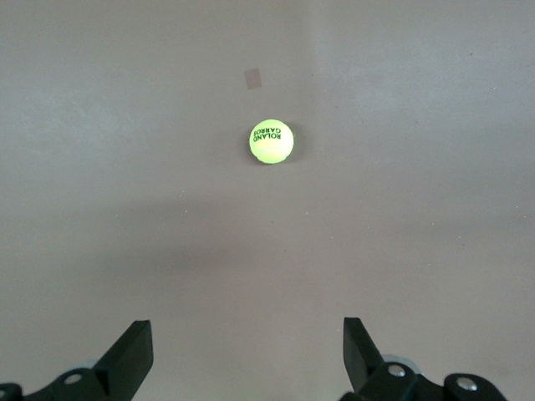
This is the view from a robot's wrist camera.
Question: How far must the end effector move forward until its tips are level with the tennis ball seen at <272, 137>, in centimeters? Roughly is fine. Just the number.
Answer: 33

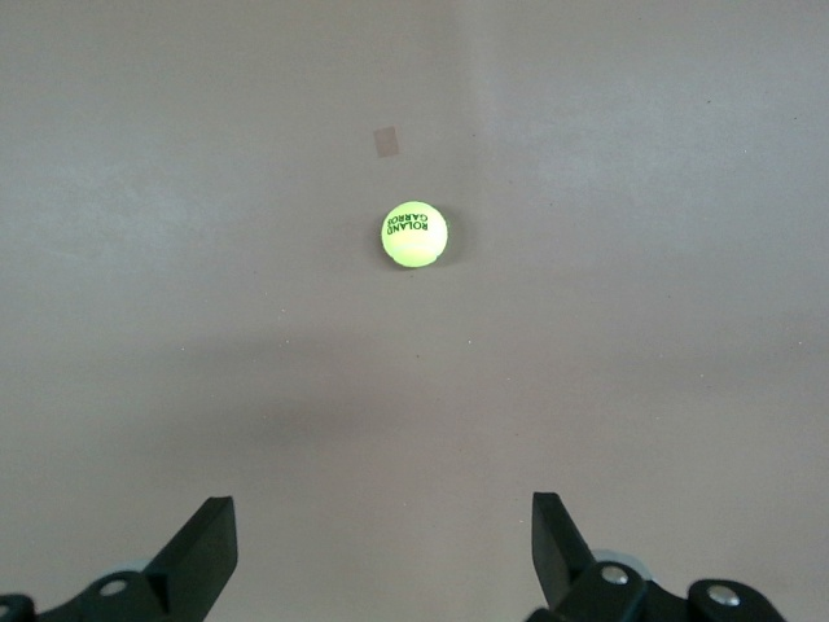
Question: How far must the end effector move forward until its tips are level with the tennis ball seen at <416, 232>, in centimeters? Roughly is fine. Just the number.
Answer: 35

